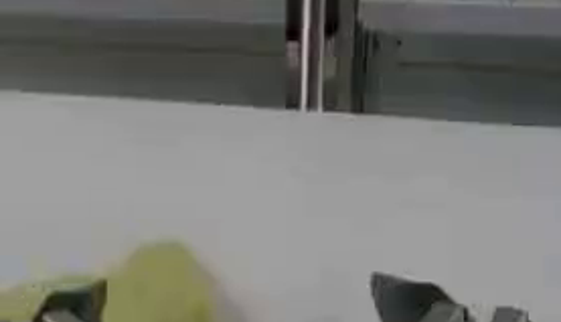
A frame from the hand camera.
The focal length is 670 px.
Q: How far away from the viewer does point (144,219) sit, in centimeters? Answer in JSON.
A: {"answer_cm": 29.6}
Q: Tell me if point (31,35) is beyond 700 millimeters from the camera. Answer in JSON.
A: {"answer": true}
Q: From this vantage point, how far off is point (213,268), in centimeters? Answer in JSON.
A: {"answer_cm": 26.8}
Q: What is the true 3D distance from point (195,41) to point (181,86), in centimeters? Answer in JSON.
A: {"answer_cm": 9.7}
